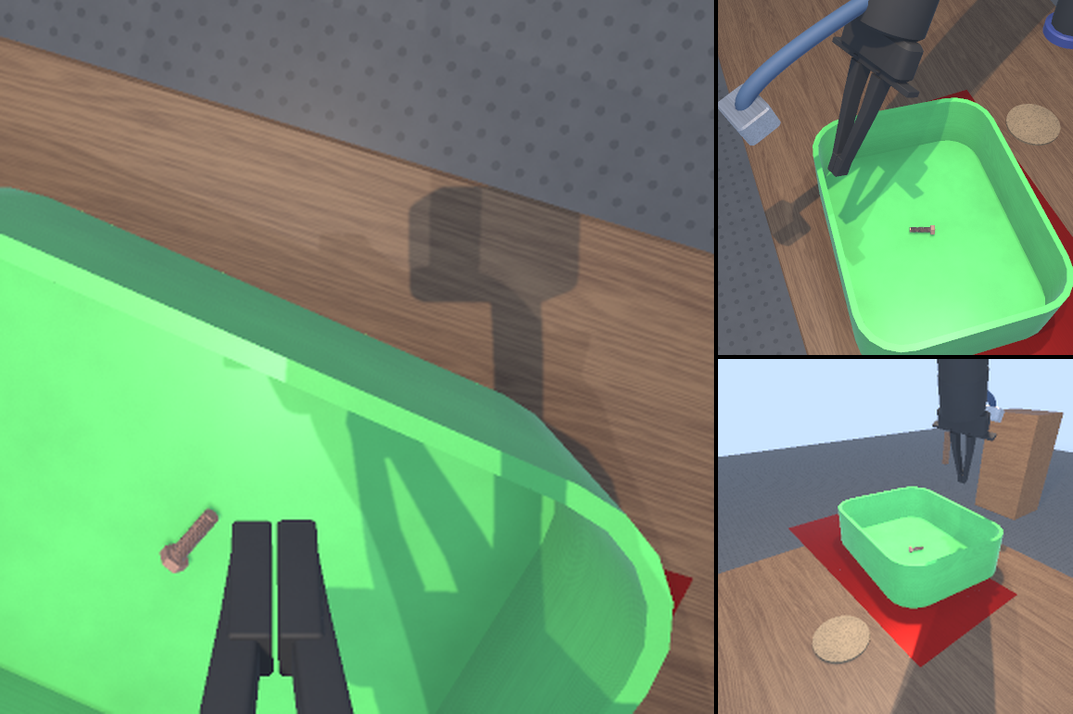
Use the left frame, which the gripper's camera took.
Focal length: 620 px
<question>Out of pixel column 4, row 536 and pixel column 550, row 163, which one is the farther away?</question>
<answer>pixel column 550, row 163</answer>
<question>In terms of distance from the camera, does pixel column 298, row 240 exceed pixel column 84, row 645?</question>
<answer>no</answer>
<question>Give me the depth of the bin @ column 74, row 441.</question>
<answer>27.6 centimetres</answer>
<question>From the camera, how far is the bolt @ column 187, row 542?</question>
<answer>27.9 centimetres</answer>
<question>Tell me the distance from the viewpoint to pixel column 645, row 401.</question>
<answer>28.1 centimetres</answer>
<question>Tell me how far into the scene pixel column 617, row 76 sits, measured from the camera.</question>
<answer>88.2 centimetres</answer>
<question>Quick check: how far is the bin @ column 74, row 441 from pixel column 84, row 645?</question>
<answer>11.2 centimetres</answer>
